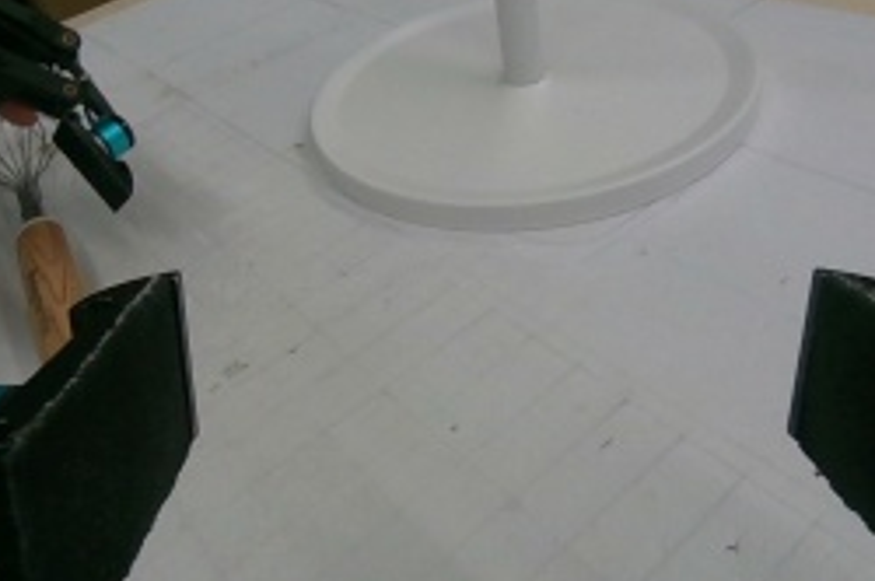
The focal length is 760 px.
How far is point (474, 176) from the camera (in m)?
0.306
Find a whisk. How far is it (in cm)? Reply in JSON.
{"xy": [8, 152], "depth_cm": 42.8}
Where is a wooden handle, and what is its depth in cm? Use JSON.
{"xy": [43, 257], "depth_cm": 29.8}
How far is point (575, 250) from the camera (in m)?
0.278
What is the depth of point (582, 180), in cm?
29.1
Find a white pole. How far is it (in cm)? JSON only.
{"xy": [512, 5], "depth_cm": 33.4}
